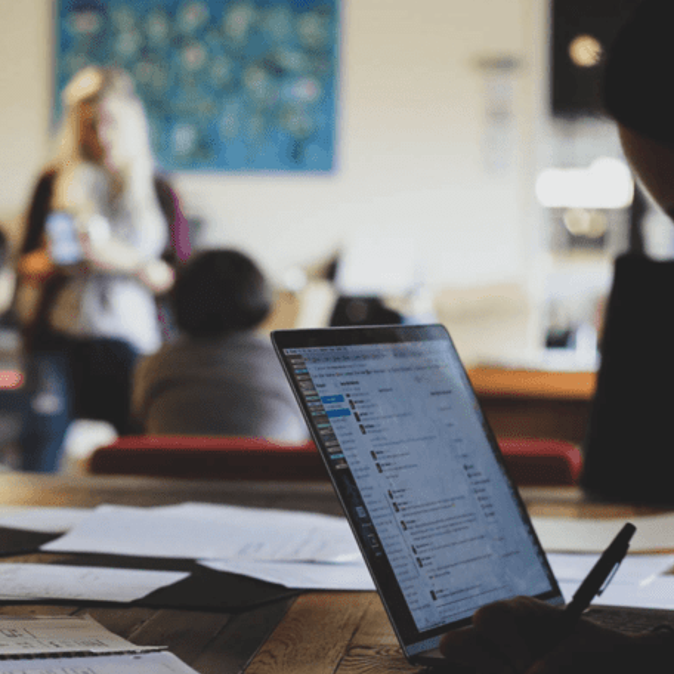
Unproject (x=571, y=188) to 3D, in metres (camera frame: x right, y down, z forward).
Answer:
(1.20, -0.76, 6.20)

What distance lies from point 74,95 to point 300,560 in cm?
278

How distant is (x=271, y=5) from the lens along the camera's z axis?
20.5 feet

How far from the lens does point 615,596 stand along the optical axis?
3.47ft

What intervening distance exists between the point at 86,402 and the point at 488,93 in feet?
10.7

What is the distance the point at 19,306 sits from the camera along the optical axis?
5833 mm

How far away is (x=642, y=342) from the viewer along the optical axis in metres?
2.00

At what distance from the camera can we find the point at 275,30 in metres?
6.25

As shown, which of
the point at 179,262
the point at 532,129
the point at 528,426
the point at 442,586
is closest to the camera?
the point at 442,586

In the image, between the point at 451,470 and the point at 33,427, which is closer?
the point at 451,470

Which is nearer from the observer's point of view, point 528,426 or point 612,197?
point 528,426

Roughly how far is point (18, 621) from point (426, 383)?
0.36 m

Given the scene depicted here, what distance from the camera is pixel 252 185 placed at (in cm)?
625

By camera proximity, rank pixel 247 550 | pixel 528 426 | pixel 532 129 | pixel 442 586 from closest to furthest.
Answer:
pixel 442 586 → pixel 247 550 → pixel 528 426 → pixel 532 129

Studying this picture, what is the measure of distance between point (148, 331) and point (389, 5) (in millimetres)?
3174

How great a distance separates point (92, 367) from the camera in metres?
3.52

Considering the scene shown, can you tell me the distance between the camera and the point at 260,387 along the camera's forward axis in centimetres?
255

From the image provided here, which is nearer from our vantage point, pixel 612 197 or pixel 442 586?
pixel 442 586

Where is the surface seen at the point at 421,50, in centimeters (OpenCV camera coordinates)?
(43, -146, 618)

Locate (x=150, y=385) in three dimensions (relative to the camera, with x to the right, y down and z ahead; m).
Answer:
(-0.42, 0.11, 2.66)

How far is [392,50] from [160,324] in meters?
2.70

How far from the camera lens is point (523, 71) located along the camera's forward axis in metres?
6.12

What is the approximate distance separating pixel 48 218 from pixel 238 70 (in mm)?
2834
